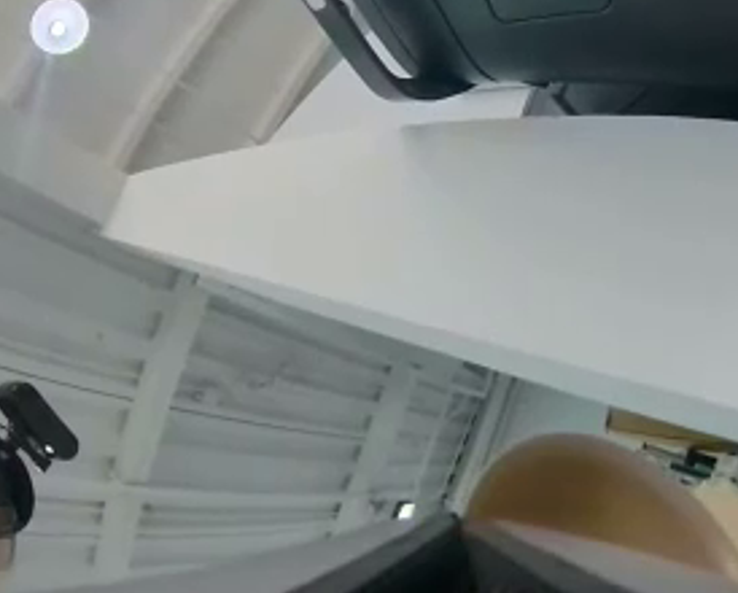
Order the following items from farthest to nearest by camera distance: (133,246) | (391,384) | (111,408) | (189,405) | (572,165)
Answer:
(391,384), (189,405), (111,408), (133,246), (572,165)

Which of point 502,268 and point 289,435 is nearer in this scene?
point 502,268

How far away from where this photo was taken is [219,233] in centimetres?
72.1

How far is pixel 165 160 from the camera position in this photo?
4651 millimetres

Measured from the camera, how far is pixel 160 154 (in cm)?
460.3

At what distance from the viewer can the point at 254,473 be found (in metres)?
2.477

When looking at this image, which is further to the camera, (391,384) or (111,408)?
(391,384)

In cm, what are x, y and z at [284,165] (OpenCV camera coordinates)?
(-14.0, -21.0, 66.2)

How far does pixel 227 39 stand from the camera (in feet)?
15.746

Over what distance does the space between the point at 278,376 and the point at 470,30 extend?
91.97 inches

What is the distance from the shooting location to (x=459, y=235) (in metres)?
0.377

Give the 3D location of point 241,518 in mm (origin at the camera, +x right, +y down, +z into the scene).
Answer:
(-874, 1403, 2449)

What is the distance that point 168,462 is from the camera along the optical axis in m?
2.080

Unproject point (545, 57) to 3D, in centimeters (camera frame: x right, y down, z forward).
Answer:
(17.6, -26.0, 37.5)

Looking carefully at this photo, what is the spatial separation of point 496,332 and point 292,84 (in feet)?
20.160

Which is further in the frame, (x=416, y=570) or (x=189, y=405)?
(x=189, y=405)

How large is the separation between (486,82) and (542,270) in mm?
305

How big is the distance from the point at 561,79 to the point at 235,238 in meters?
0.524

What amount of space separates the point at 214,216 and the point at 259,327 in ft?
5.448

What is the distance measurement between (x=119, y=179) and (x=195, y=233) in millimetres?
978

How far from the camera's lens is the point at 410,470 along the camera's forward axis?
138.08 inches

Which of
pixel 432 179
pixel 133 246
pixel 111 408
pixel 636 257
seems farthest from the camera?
pixel 111 408

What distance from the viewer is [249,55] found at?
502.1cm
